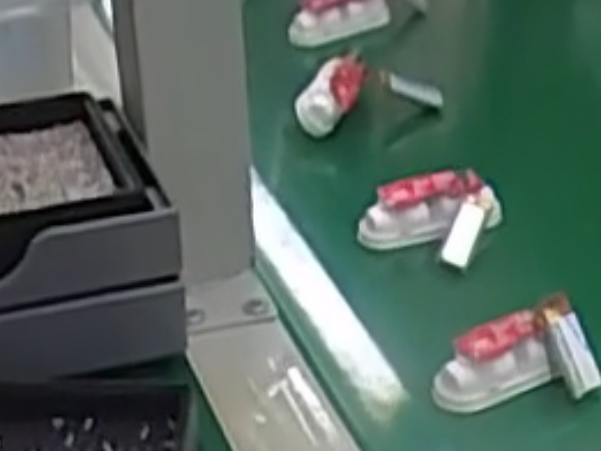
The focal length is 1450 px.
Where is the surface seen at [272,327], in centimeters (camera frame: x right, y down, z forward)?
(-1.0, 3.9, 54.6)

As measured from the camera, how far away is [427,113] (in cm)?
72.2

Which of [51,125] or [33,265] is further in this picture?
[51,125]

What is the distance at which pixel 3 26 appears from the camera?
53.4cm

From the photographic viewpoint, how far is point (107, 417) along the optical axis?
0.470 meters

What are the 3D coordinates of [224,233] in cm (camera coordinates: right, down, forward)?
(-3.2, 0.4, 61.5)

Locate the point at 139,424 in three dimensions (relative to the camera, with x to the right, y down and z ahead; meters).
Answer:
(-0.052, 0.064, 0.465)

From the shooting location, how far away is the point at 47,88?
0.558m

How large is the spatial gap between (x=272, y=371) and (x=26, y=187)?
0.110 m

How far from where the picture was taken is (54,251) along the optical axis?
485 mm

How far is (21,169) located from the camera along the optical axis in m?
0.542

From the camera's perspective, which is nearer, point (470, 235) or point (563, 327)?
point (563, 327)

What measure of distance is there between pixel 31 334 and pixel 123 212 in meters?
0.053

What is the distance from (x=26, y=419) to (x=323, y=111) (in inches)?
10.70

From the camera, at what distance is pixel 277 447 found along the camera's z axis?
0.486 metres

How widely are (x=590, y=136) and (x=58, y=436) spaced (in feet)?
2.234

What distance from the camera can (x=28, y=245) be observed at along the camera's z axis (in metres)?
0.481

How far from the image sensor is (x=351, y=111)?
70.7cm

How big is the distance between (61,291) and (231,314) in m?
0.081

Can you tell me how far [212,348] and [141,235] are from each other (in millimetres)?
67
